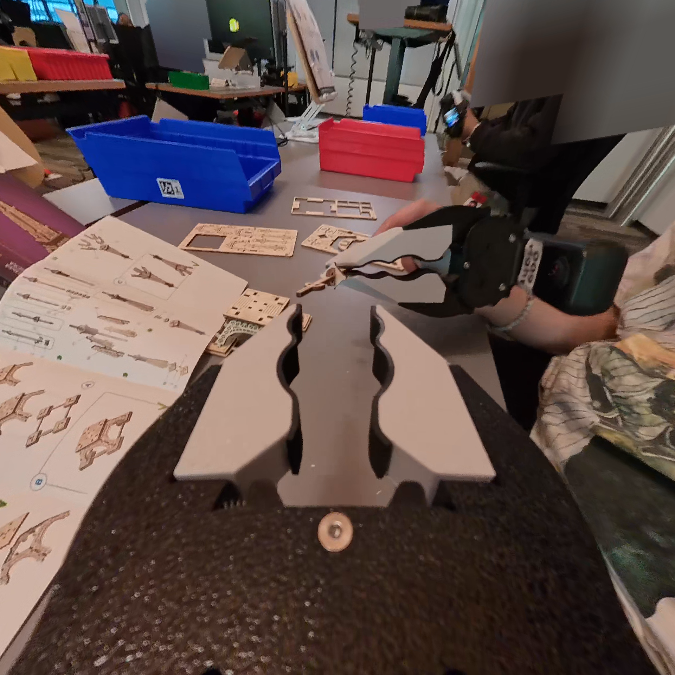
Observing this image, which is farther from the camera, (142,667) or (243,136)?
(243,136)

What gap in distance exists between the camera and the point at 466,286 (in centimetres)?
23.6

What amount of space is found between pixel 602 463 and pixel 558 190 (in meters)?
1.124

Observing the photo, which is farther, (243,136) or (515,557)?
(243,136)

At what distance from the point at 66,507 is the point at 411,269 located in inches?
12.39

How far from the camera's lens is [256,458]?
0.216 feet

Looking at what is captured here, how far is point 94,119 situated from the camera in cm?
186.3

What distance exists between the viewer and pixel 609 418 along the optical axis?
0.234m

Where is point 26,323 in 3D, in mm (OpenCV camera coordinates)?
(-257, -12, 233)

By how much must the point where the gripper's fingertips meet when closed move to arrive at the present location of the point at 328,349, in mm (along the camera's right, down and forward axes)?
(-9, 27, 137)

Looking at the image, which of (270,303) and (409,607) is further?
(270,303)

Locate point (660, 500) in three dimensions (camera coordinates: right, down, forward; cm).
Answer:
(22.5, 11.3, 19.8)

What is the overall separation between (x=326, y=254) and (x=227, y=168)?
0.724 ft

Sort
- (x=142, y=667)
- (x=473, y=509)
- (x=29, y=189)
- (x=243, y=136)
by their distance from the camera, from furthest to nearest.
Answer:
(x=243, y=136)
(x=29, y=189)
(x=473, y=509)
(x=142, y=667)

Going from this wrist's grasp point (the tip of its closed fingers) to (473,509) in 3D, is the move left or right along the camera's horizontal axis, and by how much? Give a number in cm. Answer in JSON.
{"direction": "right", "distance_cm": 2.7}

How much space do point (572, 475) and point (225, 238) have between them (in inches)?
19.67

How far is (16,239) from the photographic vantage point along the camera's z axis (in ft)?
0.829

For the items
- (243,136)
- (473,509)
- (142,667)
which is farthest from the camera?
(243,136)

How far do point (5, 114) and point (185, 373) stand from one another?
0.362 m

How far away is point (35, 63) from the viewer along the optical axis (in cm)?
133.6

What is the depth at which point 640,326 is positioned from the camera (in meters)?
0.269

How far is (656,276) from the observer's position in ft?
0.907

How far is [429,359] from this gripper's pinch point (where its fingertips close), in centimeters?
6.7

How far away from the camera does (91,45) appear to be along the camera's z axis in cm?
242.3

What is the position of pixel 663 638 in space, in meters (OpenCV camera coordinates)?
(0.219, 0.202, 0.190)

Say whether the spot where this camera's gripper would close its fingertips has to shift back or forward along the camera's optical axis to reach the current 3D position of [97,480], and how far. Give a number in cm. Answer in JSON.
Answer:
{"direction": "forward", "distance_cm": 3.1}

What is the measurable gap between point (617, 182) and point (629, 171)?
11.6cm
